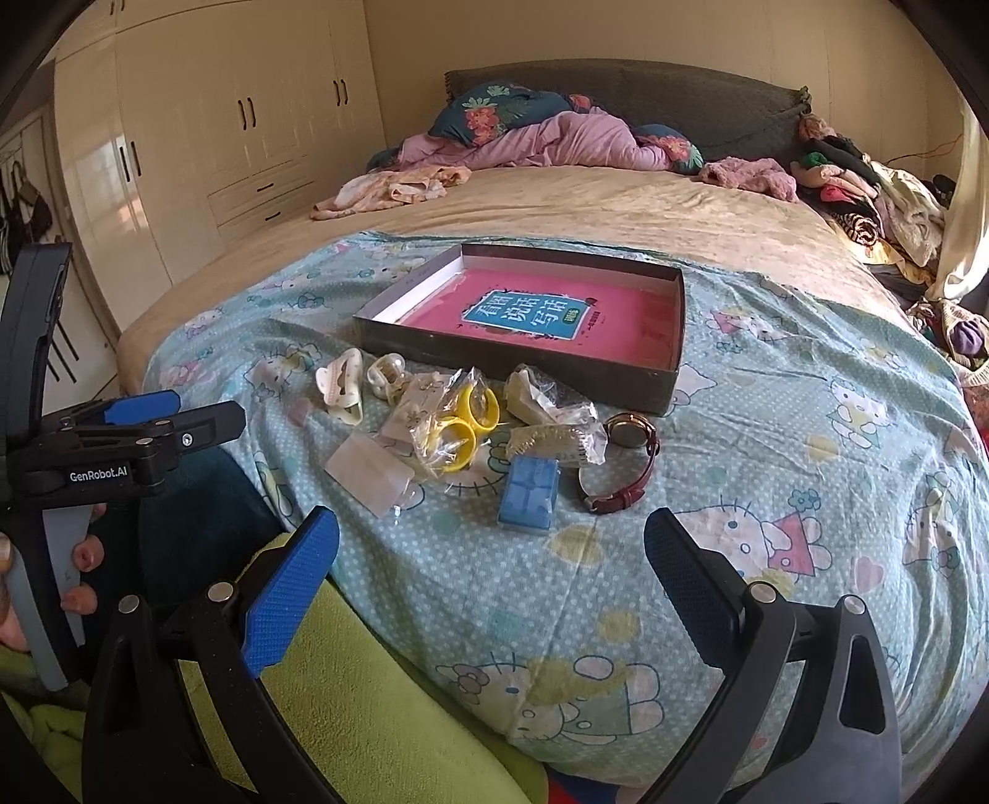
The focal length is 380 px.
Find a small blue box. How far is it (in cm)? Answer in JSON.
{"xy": [526, 501], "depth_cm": 21.5}
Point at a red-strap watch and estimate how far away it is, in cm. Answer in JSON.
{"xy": [630, 431], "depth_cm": 25.9}
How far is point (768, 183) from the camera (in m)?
0.976
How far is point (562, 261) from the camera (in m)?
0.455
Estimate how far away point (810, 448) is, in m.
0.220
